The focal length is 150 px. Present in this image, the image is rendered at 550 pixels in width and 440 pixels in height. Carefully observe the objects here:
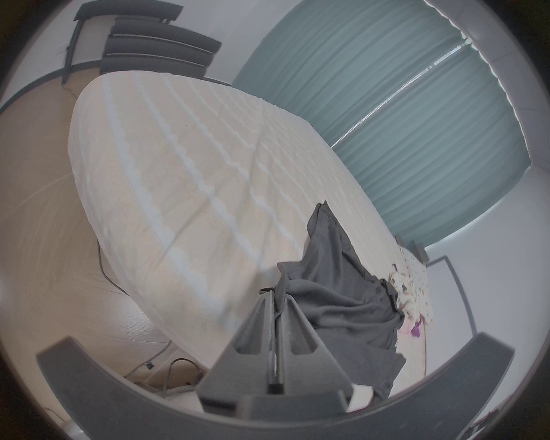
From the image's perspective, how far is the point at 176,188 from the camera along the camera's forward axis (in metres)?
0.159

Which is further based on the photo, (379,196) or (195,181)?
(379,196)

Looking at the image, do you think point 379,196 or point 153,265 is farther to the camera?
point 379,196

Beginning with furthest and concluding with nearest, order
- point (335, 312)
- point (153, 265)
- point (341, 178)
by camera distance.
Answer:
point (341, 178)
point (335, 312)
point (153, 265)

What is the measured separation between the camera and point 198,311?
0.118m

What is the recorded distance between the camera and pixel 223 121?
300 millimetres

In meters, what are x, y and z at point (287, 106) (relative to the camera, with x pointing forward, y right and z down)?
(1.481, 0.156, -1.335)

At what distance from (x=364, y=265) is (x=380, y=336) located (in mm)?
208

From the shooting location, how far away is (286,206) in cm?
28.5

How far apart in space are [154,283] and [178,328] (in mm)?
47

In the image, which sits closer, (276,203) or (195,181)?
(195,181)

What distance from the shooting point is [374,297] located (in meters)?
0.335

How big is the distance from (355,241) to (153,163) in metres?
0.520

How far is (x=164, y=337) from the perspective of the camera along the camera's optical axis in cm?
9.8

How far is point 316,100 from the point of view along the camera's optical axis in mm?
1303

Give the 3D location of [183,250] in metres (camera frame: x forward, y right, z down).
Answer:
(0.135, -0.091, 0.031)

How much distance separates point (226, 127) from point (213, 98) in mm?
154

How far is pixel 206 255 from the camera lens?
0.484 ft

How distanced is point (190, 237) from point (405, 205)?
6.436 feet

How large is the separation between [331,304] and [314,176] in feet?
1.276

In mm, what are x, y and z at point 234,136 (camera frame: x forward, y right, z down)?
(292, -87, -182)

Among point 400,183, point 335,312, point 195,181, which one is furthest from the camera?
point 400,183

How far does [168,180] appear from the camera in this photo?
0.511ft
